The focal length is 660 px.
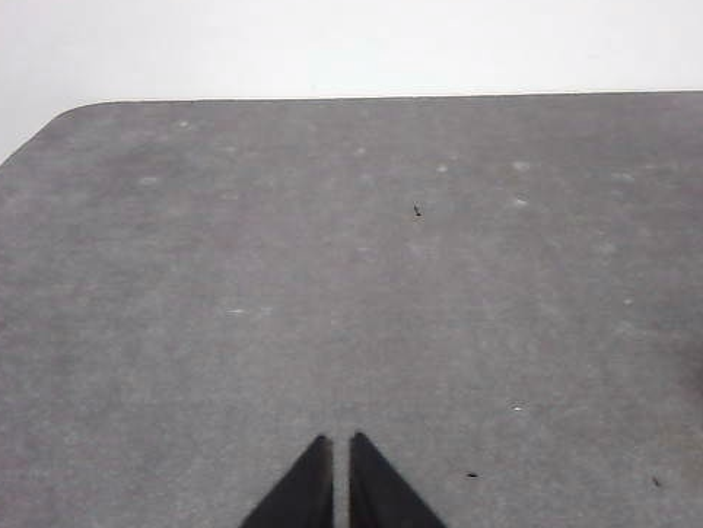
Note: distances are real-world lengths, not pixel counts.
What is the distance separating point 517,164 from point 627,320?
0.745ft

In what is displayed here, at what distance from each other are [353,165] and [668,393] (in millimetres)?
324

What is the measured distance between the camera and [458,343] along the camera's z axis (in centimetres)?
34.6

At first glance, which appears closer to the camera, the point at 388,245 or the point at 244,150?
the point at 388,245

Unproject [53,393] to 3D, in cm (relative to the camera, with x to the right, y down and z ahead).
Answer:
(-14.4, 6.2, 31.6)

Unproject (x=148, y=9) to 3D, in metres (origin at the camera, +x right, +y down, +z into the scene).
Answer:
(-0.202, -0.252, 0.670)

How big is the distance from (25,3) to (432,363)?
1.888 ft

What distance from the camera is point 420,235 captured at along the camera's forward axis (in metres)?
0.452

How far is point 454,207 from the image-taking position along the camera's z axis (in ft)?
1.601

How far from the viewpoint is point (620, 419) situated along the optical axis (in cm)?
29.7

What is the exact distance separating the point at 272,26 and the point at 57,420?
49.6 centimetres

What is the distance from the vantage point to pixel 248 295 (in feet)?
1.280

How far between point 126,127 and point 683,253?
504 mm

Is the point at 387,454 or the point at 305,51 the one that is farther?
the point at 305,51

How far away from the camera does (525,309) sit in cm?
37.3

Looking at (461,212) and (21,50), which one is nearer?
(461,212)

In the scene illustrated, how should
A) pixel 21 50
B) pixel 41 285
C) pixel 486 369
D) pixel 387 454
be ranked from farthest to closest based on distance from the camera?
pixel 21 50 → pixel 41 285 → pixel 486 369 → pixel 387 454

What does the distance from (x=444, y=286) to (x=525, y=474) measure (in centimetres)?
14.7

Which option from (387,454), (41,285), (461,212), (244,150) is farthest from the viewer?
(244,150)

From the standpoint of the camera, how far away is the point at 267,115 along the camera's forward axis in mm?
679

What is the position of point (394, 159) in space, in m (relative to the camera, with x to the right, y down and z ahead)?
(0.037, -0.089, 0.573)

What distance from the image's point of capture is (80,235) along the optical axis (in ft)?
1.505

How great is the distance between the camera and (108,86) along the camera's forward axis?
0.705m
